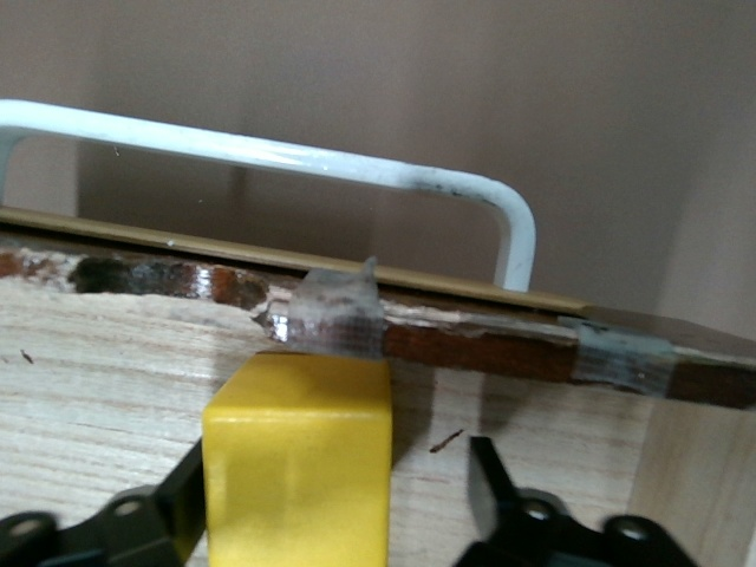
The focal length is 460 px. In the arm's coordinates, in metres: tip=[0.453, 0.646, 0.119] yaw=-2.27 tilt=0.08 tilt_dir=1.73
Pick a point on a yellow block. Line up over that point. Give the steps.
Yellow block: pixel (298, 425)
Going straight down, the gripper lands at: (350, 451)
Offset right in the picture ≈ -0.009 m
Offset up in the picture ≈ 0.031 m
Picture right, in the arm's axes = (cos(yaw), sin(yaw)) = (cos(-2.27), sin(-2.27)) = (-0.644, -0.765)
Picture up, in the arm's axes = (-sin(yaw), cos(yaw)) = (0.765, -0.644)
Move = offset right × picture right + offset up × picture up = -0.009 × (-0.644, -0.765) + 0.031 × (0.765, -0.644) = (0.030, -0.013) m
Target = tip + move = (0.453, 0.646) + (0.030, -0.013) = (0.483, 0.633) m
Length of the move = √(0.030² + (-0.013)²) = 0.033 m
Lined up to begin with (within 0.02 m)? 0.033 ≥ 0.02, so no
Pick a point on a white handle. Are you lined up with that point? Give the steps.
White handle: pixel (25, 118)
Going straight down, the gripper lands at: (350, 451)
Offset right in the picture ≈ -0.084 m
Offset up in the picture ≈ 0.112 m
Picture right, in the arm's axes = (cos(yaw), sin(yaw)) = (cos(-2.27), sin(-2.27)) = (-0.644, -0.765)
Picture up, in the arm's axes = (-sin(yaw), cos(yaw)) = (0.765, -0.644)
Move = offset right × picture right + offset up × picture up = -0.084 × (-0.644, -0.765) + 0.112 × (0.765, -0.644) = (0.140, -0.008) m
Target = tip + move = (0.453, 0.646) + (0.140, -0.008) = (0.593, 0.638) m
Length of the move = √(0.140² + (-0.008)²) = 0.140 m
Lined up (within 0.02 m)? 0.140 ≥ 0.02, so no
